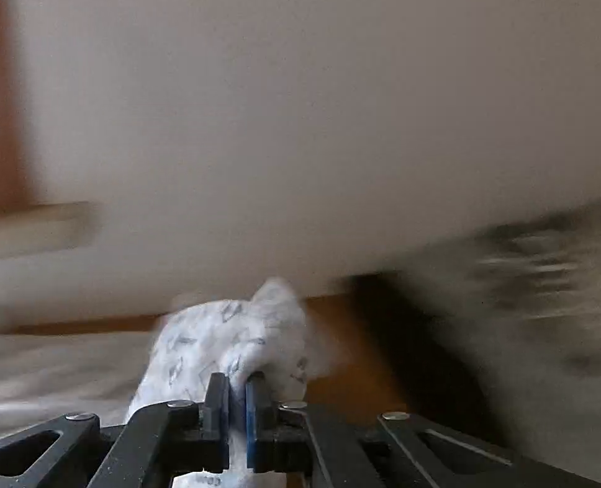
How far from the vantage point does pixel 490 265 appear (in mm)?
363

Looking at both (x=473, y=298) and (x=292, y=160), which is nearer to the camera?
(x=473, y=298)

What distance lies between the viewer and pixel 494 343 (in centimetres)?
28.0

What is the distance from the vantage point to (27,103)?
0.313 metres

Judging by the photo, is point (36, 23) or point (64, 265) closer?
point (36, 23)

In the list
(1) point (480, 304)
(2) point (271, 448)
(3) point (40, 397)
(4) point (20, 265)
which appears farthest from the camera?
(4) point (20, 265)

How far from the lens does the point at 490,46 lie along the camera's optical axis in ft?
1.242

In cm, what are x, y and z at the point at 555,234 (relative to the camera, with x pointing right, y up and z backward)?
(24.3, 1.2, -39.4)

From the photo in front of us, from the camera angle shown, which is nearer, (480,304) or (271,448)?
(271,448)

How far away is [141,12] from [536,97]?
1.199 ft

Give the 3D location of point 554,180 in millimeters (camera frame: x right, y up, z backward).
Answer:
(272, 70, -442)

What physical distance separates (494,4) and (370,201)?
226 mm

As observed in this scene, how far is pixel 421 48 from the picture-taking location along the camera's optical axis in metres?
0.368

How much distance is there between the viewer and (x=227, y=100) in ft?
1.154

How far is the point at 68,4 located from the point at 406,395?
0.376 meters

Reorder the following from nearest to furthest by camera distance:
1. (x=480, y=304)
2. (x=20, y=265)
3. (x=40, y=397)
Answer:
1. (x=40, y=397)
2. (x=480, y=304)
3. (x=20, y=265)

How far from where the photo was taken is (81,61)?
0.313 metres

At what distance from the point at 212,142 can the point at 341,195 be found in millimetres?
119

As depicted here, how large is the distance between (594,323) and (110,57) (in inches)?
15.81

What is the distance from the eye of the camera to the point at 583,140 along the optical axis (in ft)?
1.417

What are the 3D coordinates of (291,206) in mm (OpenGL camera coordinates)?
(-7, 32, -396)

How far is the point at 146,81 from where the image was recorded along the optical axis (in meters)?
0.332

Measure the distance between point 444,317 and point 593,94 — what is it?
31.3 centimetres
